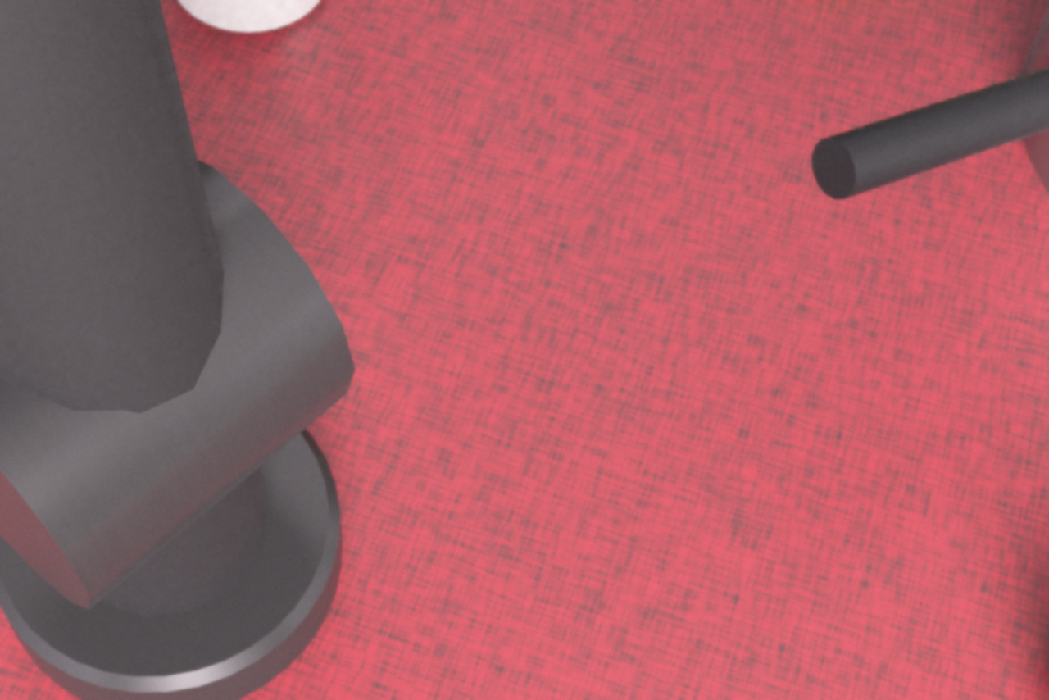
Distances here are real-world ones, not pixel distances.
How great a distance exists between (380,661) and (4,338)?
0.228 m

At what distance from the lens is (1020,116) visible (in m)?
0.569

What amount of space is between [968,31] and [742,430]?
0.253m

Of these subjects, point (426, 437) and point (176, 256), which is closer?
point (176, 256)

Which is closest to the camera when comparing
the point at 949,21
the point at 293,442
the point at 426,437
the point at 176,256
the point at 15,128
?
the point at 15,128

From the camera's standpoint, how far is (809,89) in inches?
28.98

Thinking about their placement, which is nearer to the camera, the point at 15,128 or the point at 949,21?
the point at 15,128

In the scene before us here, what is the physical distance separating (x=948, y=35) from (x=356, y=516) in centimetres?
37.2

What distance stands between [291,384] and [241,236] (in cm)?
4.5

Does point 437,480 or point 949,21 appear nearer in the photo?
point 437,480

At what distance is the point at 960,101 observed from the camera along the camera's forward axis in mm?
562

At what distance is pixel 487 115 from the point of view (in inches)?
28.15

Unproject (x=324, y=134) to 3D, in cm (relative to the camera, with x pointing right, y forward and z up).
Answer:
(-8.8, 70.3, 9.5)

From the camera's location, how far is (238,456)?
463 millimetres

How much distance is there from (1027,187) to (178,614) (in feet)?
1.365

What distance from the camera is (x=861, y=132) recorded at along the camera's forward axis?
21.27 inches

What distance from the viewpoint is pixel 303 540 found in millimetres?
566

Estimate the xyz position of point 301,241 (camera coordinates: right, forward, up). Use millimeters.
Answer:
(-94, 673, 46)

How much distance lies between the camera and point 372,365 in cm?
64.5

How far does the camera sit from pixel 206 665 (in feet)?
1.772

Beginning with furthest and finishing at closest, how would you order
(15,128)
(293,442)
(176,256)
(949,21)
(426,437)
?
(949,21) → (426,437) → (293,442) → (176,256) → (15,128)

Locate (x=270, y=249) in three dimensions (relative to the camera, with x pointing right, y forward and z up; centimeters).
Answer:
(-7.3, 45.6, 2.9)

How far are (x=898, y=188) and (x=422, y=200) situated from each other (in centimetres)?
21.2
